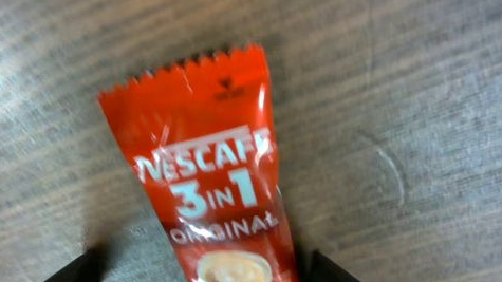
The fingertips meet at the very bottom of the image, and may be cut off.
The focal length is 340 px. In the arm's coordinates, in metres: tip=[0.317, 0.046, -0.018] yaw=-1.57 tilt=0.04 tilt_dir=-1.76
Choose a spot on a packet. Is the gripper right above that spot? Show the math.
Packet: pixel (189, 114)
Where the gripper would land: (203, 270)
Error right in the picture ≈ -0.004 m
Error up in the picture ≈ 0.049 m
Picture right, in the arm's axes = (cos(yaw), sin(yaw)) = (cos(-1.57), sin(-1.57)) = (0.001, -1.000)
Picture up, in the arm's axes = (-sin(yaw), cos(yaw)) = (1.000, 0.001)
Move = error right × picture right + error up × picture up = -0.004 × (0.001, -1.000) + 0.049 × (1.000, 0.001) = (0.049, 0.004) m
Target = tip + move = (0.317, 0.046) + (0.049, 0.004) = (0.366, 0.050) m
Length of the move = √(0.049² + 0.004²) = 0.049 m
Lined up (within 0.02 m)? 0.049 ≥ 0.02, so no
